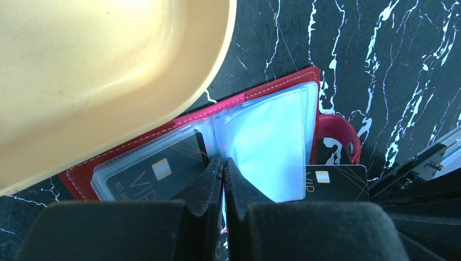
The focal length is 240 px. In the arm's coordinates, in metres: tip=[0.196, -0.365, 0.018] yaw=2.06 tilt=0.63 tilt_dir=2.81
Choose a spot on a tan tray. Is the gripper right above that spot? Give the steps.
Tan tray: pixel (111, 62)
Going straight down, the gripper lands at: (222, 160)
Error right in the picture ≈ -0.052 m
Error up in the picture ≈ 0.065 m
Picture right, in the arm's axes = (cos(yaw), sin(yaw)) = (cos(2.06), sin(2.06)) = (-0.470, 0.883)
Picture up, in the arm's axes = (-sin(yaw), cos(yaw)) = (-0.883, -0.470)
Move = error right × picture right + error up × picture up = -0.052 × (-0.470, 0.883) + 0.065 × (-0.883, -0.470) = (-0.033, -0.076) m
Goal = tip + move = (0.196, -0.365) + (-0.033, -0.076) = (0.163, -0.441) m
Distance to move = √((-0.033)² + (-0.076)²) = 0.083 m
Lined up (within 0.02 m)? 0.083 ≥ 0.02, so no
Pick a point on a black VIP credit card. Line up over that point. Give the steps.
Black VIP credit card: pixel (335, 181)
Going straight down, the gripper lands at: (222, 160)
Error right in the picture ≈ 0.072 m
Error up in the picture ≈ -0.022 m
Picture right, in the arm's axes = (cos(yaw), sin(yaw)) = (cos(2.06), sin(2.06)) = (-0.470, 0.883)
Picture up, in the arm's axes = (-sin(yaw), cos(yaw)) = (-0.883, -0.470)
Move = error right × picture right + error up × picture up = 0.072 × (-0.470, 0.883) + (-0.022) × (-0.883, -0.470) = (-0.014, 0.074) m
Goal = tip + move = (0.196, -0.365) + (-0.014, 0.074) = (0.182, -0.291) m
Distance to move = √((-0.014)² + 0.074²) = 0.075 m
Lined up to begin with (within 0.02 m)? 0.075 ≥ 0.02, so no
